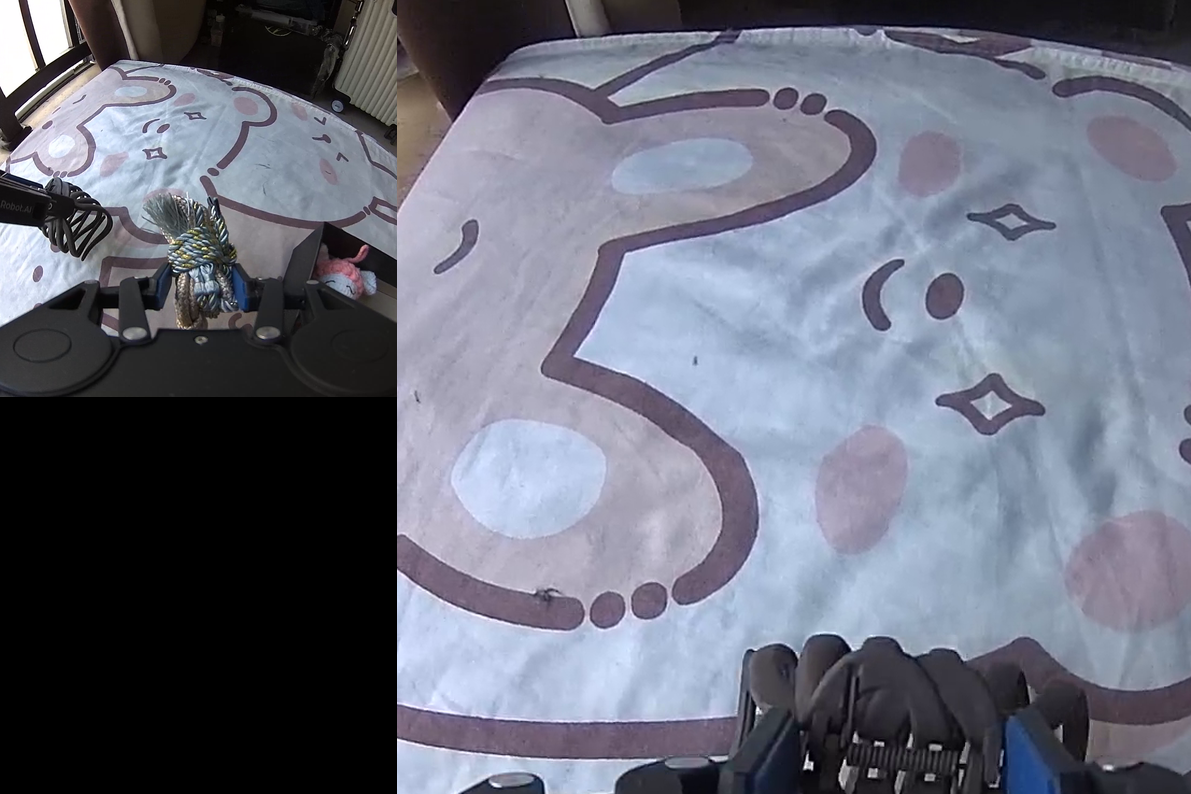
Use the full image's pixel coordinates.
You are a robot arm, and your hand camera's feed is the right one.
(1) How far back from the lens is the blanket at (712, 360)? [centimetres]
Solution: That's 29.7 centimetres.
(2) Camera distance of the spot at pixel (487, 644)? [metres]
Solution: 0.241 metres, roughly.
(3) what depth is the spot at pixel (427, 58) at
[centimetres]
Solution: Looks like 42.7 centimetres.
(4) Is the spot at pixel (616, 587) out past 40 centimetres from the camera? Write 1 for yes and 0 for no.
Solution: 0
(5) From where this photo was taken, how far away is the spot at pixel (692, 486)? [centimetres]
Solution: That's 26.6 centimetres.
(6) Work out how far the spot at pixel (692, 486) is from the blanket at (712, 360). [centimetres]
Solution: I get 5.3 centimetres.
